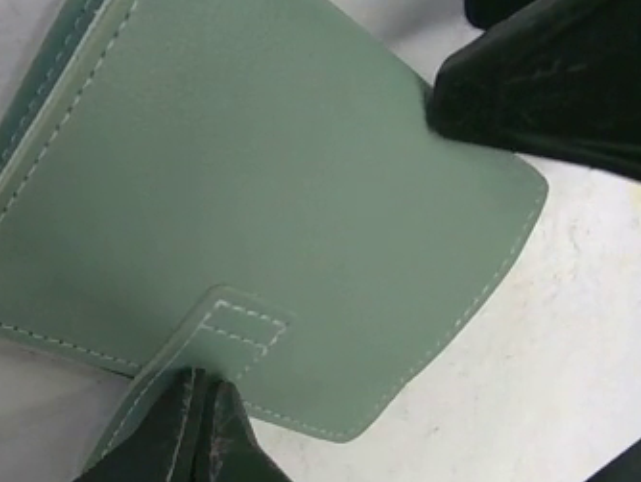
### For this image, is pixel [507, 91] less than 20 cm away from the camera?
Yes.

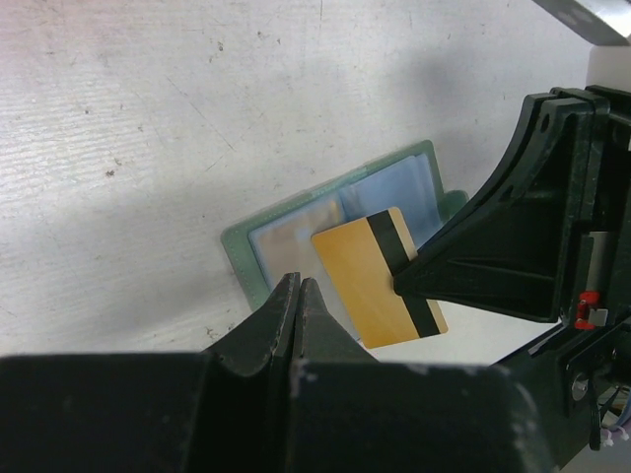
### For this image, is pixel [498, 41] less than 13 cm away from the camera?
No.

